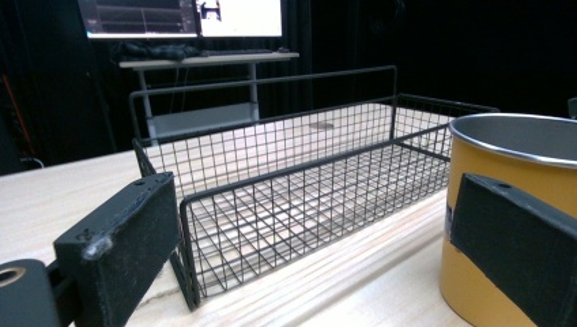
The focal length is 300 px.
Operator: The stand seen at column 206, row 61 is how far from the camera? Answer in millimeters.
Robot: 1601 mm
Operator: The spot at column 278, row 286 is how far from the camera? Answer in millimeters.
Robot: 208 mm
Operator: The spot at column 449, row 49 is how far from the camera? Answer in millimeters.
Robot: 1261 mm
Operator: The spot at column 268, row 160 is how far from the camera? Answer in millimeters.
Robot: 435 mm
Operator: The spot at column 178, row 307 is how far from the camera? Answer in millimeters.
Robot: 192 mm
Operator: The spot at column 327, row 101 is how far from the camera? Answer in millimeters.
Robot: 1737 mm
